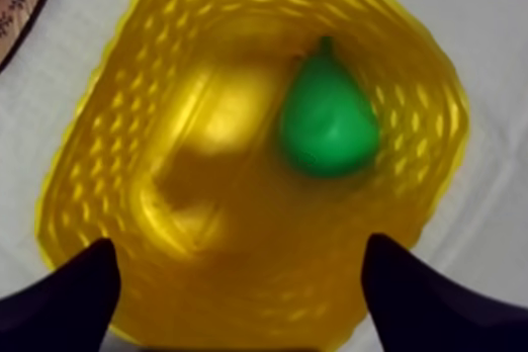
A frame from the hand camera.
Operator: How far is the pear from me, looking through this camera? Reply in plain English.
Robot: Relative to the camera, the pear sits at a depth of 23.6 cm.
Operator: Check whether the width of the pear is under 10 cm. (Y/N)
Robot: Y
